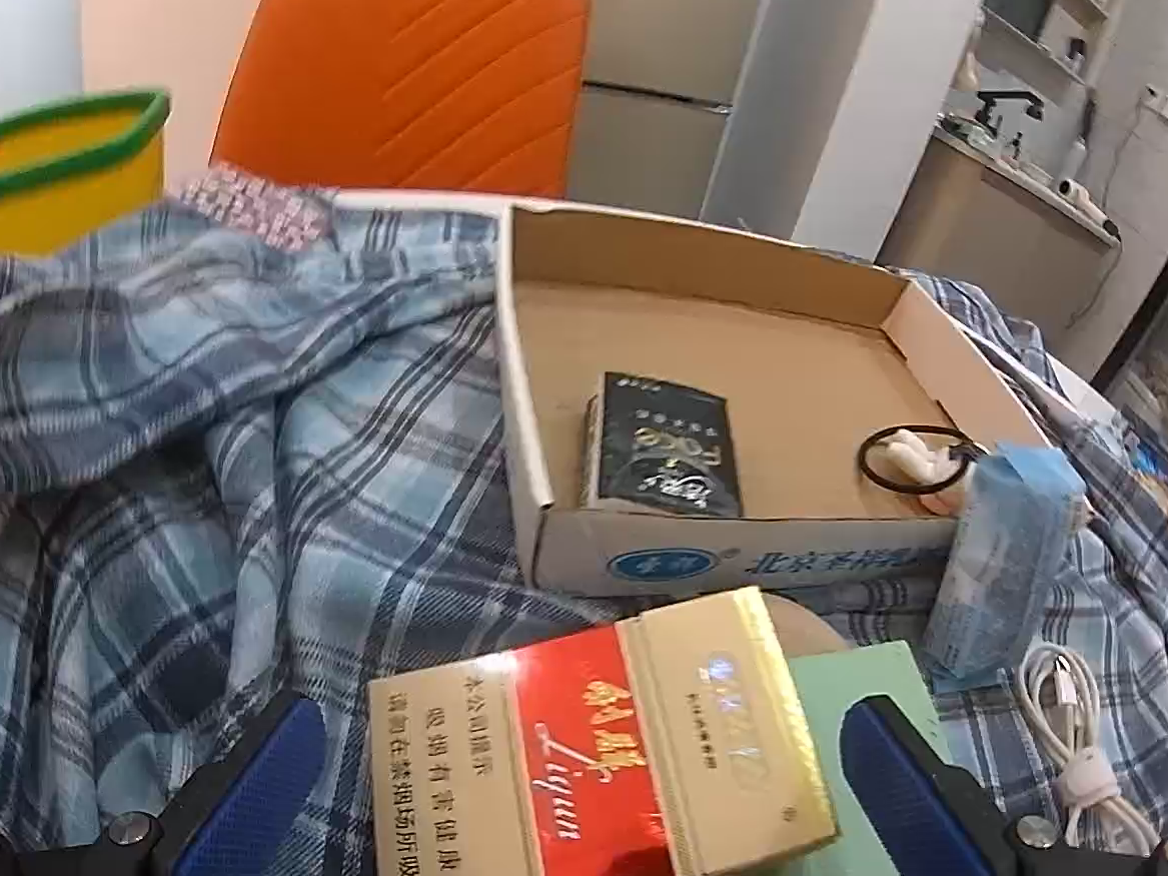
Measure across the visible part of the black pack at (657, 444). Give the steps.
Real size ≈ 4.8 cm
Edge pixels: (591, 437), (734, 453)
Size in pixels = √((734 - 591)² + (453 - 437)²) = 144 px
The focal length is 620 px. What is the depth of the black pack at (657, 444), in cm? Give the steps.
Distance = focal length × real size / size in pixels = 620 × 4.8 / 144 = 20.7 cm
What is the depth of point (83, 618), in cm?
11.6
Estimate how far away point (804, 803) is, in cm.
9.6
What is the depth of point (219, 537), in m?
0.155
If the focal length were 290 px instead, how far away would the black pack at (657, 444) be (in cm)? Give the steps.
Distance = focal length × real size / size in pixels = 290 × 4.8 / 144 = 9.7 cm
